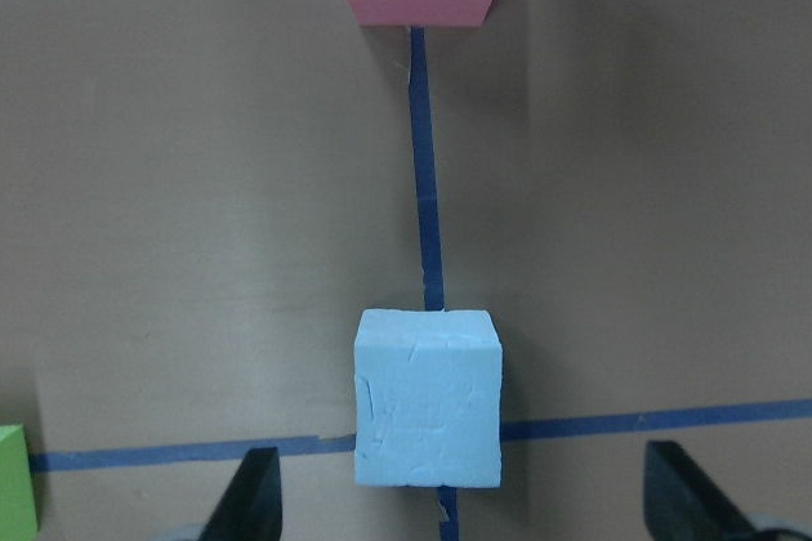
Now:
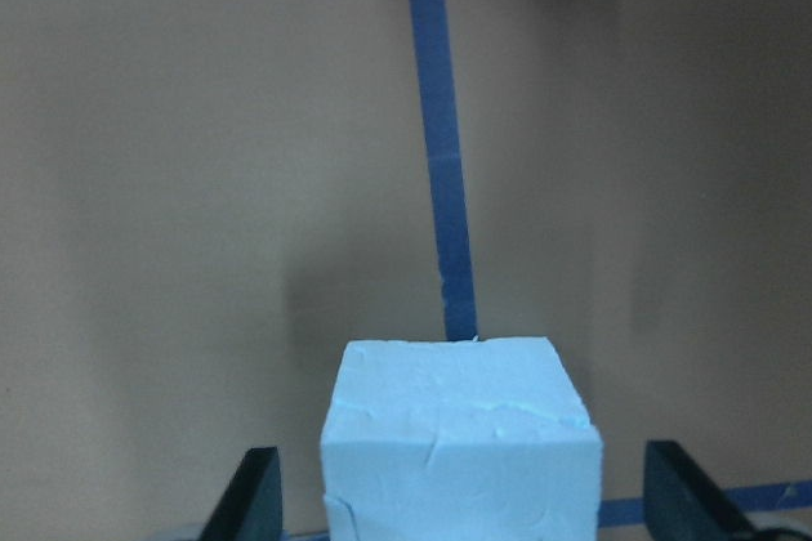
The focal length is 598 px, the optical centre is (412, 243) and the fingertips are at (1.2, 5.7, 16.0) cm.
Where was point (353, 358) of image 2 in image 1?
[369, 316]
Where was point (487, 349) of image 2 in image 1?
[449, 314]
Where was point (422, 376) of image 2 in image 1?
[409, 323]
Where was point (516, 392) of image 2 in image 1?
[461, 330]
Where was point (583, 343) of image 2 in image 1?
[511, 318]
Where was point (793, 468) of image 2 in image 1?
[642, 403]
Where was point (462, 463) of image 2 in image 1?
[428, 359]
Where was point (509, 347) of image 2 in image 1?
[462, 313]
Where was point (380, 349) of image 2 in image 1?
[385, 312]
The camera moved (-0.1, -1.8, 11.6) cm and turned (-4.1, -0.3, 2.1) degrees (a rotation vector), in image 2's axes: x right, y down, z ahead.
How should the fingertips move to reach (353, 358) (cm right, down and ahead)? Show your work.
In image 1: (369, 316)
Lens distortion: small
With the camera's turn undone = (369, 316) rotated by (4.1, 0.3, -2.1) degrees = (374, 274)
Shift in y = 274 - 358 = -84 px
Pixels from centre = 274 - 243 = 31 px
Depth = (focal length * move down - pixels from centre * move ahead) / shift = (598 * (-1.8) - 31 * 11.6) / (-84) = (-1076.4 - 359.6) / (-84) = -1436 / (-84) = 17.1 cm
Right of the camera = (x - centre x) * depth / focal length = (353 - 412) * 17.1 / 598 = -1.7 cm
Down from the camera = (y - centre y) * depth / focal length = (358 - 243) * 17.1 / 598 = 3.3 cm
From the fingertips = (right, down, depth) - fingertips = (-1.7, 3.3, 17.1) - (1.2, 5.7, 16.0) = (-2.9, -2.4, 1.1) cm
Between the fingers? no
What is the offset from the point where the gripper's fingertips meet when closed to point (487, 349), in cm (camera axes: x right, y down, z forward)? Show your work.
In image 1: (449, 314)
Lens distortion: small
With the camera's turn undone = (449, 314) rotated by (4.1, 0.3, -2.1) degrees = (454, 269)
Shift in y = 269 - 349 = -80 px
Pixels from centre = 269 - 243 = 26 px
Depth = (focal length * move down - pixels from centre * move ahead) / shift = (598 * (-1.8) - 26 * 11.6) / (-80) = (-1076.4 - 301.6) / (-80) = -1378 / (-80) = 17.2 cm
Right of the camera = (x - centre x) * depth / focal length = (487 - 412) * 17.2 / 598 = 2.2 cm
Down from the camera = (y - centre y) * depth / focal length = (349 - 243) * 17.2 / 598 = 3.0 cm
From the fingertips = (right, down, depth) - fingertips = (2.2, 3.0, 17.2) - (1.2, 5.7, 16.0) = (1.0, -2.7, 1.2) cm
Between the fingers? no
